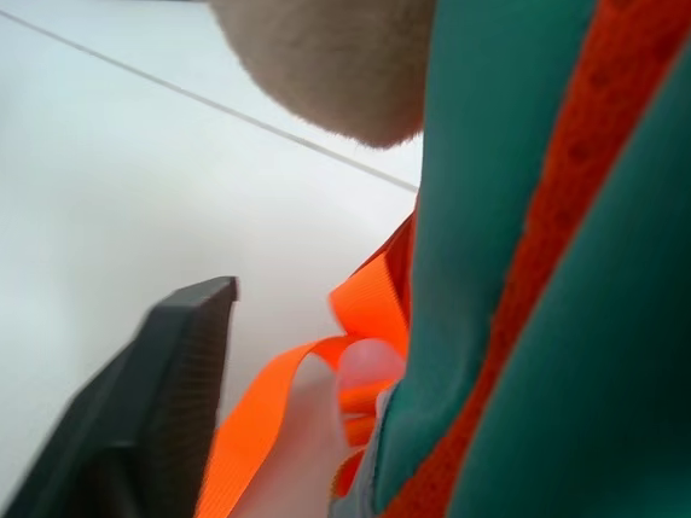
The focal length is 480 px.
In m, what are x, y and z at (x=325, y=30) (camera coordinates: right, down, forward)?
(-0.003, -0.033, 0.070)

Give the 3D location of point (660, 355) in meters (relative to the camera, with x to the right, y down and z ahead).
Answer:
(0.030, 0.009, 0.045)

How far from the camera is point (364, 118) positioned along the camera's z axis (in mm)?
80

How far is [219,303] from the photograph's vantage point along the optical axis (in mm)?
87

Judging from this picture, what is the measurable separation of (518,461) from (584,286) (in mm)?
21

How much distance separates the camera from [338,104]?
0.255ft

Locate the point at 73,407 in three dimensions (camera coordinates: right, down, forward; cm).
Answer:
(-3.8, 2.1, 6.4)

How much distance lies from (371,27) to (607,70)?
0.112ft

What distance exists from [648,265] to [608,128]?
0.048ft

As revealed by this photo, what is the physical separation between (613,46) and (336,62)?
0.039m

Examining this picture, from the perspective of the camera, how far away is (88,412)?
62mm

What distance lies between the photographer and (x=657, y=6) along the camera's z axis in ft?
0.143

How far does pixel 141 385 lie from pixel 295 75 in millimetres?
52

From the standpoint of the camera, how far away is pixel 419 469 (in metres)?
0.068

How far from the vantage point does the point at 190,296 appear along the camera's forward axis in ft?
0.279

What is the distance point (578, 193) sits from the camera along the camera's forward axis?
5.1 centimetres

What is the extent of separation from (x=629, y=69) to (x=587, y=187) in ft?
0.039

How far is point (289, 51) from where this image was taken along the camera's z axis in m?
0.073
